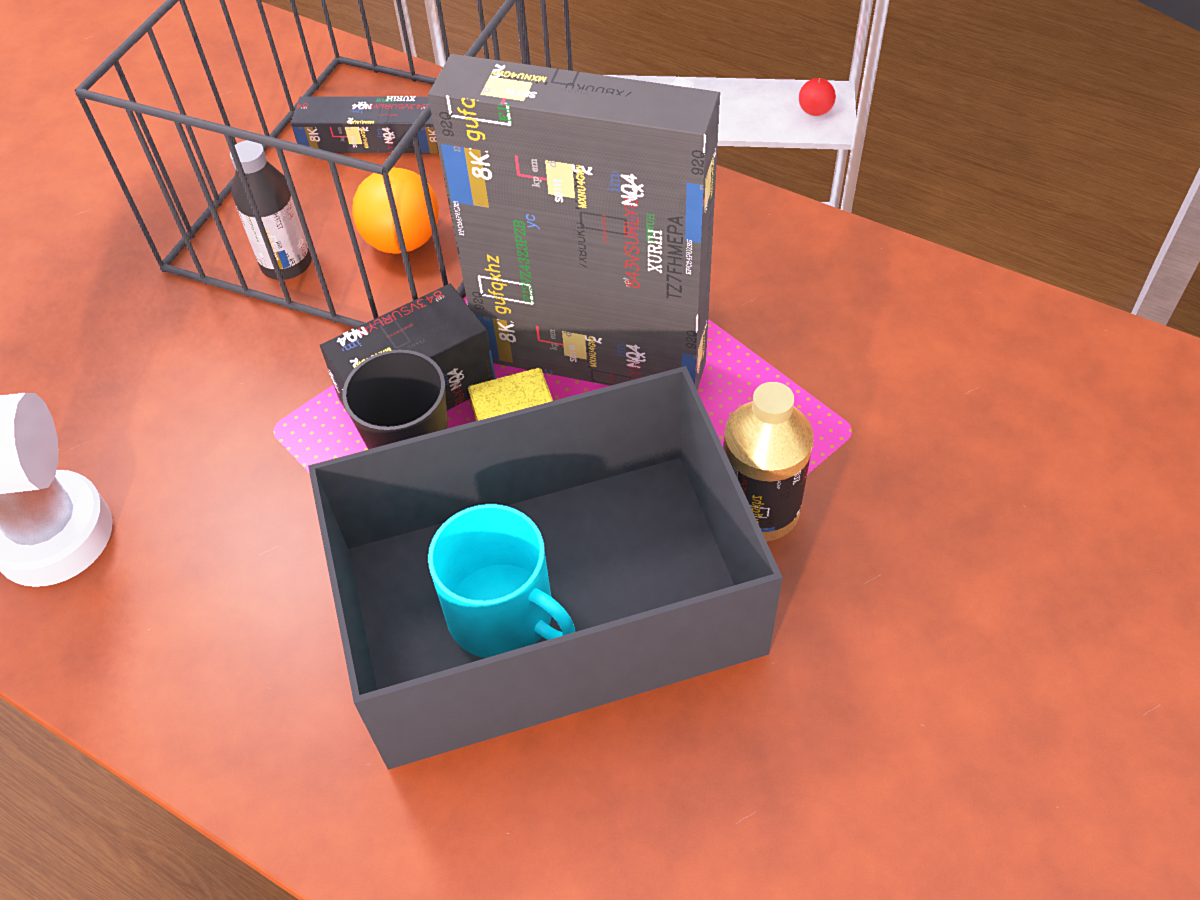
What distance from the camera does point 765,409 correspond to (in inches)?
33.77

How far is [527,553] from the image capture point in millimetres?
923

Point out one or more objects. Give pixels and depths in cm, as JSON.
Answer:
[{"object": "cup", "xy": [395, 397], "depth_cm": 98.4}]

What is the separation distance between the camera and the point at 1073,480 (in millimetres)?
988

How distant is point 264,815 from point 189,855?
105.4 cm

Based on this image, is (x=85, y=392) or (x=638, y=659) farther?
(x=85, y=392)

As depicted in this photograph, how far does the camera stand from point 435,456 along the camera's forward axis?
0.909m

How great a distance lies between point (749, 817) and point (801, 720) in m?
0.084

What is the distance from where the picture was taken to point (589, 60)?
2865mm

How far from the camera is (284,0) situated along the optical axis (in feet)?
10.052

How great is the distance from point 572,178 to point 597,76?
2.95 inches

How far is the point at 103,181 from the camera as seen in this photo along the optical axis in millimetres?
1258

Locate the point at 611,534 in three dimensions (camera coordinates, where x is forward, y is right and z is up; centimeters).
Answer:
(97.0, 1.0, -7.0)

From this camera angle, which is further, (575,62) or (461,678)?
(575,62)

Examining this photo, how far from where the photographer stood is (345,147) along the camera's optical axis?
4.143 feet

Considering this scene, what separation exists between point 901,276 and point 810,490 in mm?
270

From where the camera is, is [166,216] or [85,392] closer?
[85,392]

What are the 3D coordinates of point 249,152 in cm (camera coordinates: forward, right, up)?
(106.2, -31.8, 27.0)
